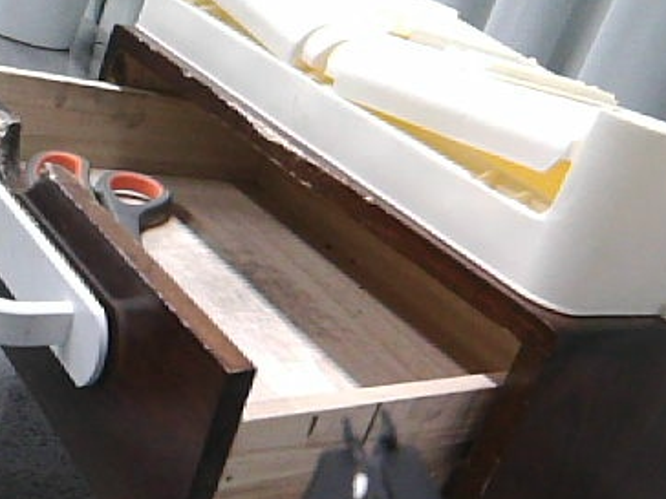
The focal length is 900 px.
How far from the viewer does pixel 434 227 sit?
1.119 ft

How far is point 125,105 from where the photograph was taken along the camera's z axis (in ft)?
1.71

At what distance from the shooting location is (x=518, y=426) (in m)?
0.31

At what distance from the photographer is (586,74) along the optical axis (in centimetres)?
83.3

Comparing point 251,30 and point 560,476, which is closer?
point 560,476

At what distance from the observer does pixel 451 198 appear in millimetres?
336

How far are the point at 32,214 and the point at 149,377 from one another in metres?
0.10

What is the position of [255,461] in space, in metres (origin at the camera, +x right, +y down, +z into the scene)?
(-0.022, 0.059, 0.252)

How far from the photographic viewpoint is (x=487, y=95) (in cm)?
34.2

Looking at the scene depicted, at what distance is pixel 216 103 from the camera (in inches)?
16.76

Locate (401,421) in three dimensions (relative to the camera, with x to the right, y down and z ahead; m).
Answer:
(0.022, 0.055, 0.287)

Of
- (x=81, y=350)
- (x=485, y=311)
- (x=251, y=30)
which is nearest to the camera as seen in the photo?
(x=81, y=350)

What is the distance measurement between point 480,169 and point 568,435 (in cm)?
10.7

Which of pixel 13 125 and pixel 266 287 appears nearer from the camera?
pixel 13 125

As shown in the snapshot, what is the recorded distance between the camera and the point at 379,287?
19.91 inches

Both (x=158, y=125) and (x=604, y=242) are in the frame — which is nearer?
(x=604, y=242)

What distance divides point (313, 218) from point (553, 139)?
0.830ft

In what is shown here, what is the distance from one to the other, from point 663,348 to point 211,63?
24.9 centimetres

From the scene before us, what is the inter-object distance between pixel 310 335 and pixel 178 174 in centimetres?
17.5

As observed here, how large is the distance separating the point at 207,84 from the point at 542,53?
1.773 ft

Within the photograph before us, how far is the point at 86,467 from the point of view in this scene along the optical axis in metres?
0.28

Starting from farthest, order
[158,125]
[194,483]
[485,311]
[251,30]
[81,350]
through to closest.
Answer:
[158,125]
[251,30]
[485,311]
[81,350]
[194,483]

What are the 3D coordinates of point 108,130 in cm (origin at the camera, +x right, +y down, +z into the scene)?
(-12.8, -6.8, 52.1)
